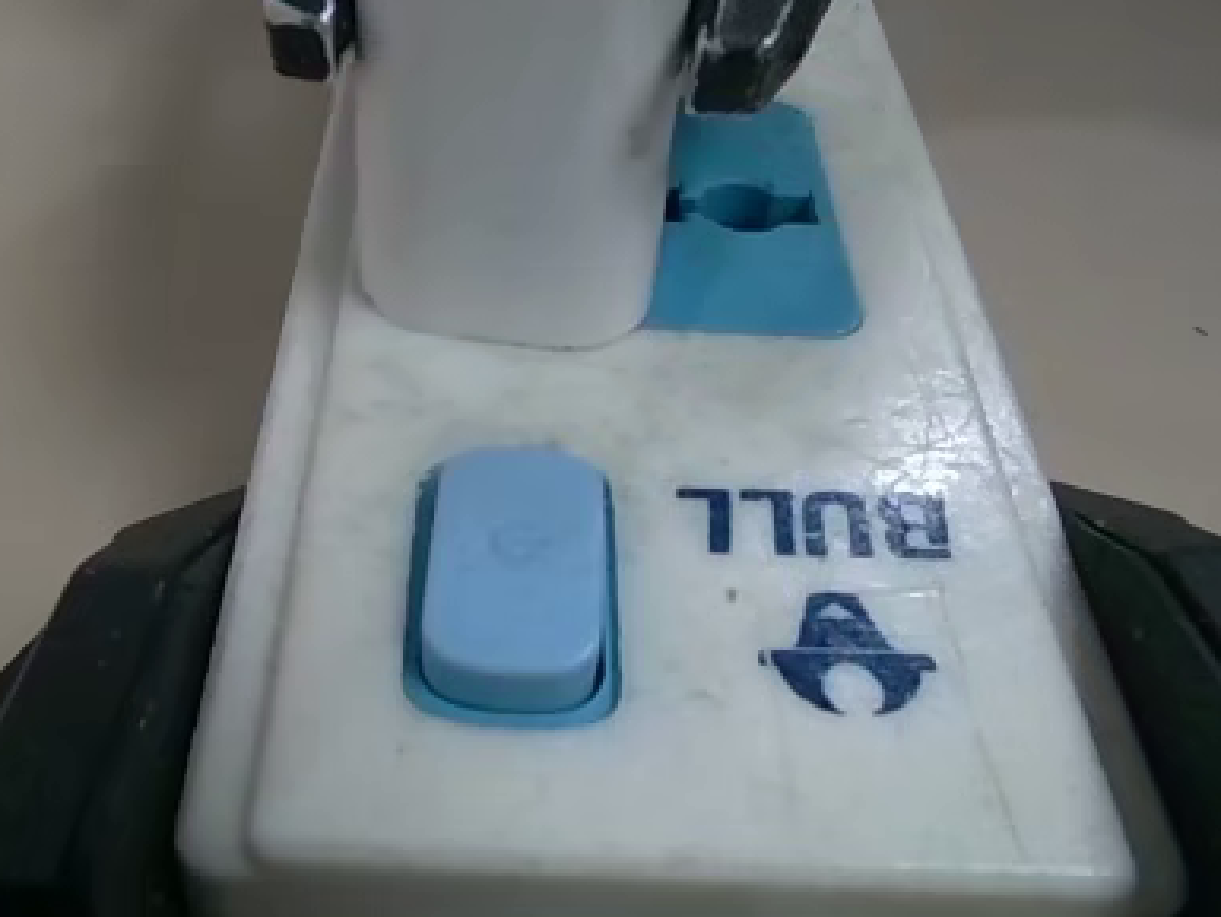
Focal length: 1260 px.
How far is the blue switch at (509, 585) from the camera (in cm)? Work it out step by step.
Actual size: about 1.2 cm
Opposite edges: (417, 585), (610, 585)
Size in the image = 610 - 417 = 193 px
Distance = focal length * actual size / size in the image = 1260 * 1.2 / 193 = 7.8 cm
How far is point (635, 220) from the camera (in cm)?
9.2
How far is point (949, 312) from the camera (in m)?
0.105
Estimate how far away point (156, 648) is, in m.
0.074
